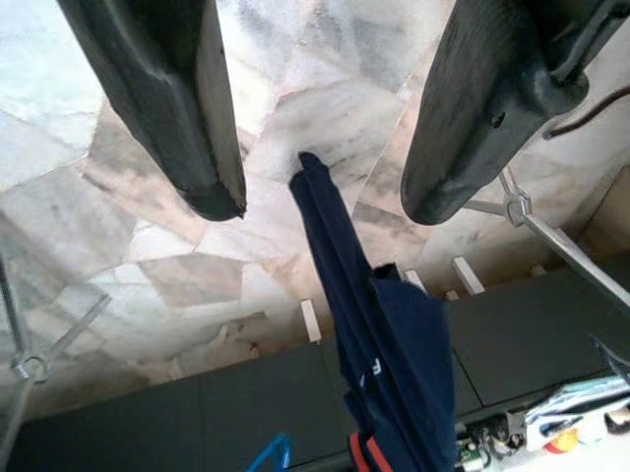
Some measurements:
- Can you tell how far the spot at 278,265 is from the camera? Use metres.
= 1.193
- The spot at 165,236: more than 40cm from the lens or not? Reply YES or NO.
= YES
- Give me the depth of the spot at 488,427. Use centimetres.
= 102.7
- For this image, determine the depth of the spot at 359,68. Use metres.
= 0.799
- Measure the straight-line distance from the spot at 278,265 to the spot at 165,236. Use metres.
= 0.340
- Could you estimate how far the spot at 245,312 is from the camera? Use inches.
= 52.5
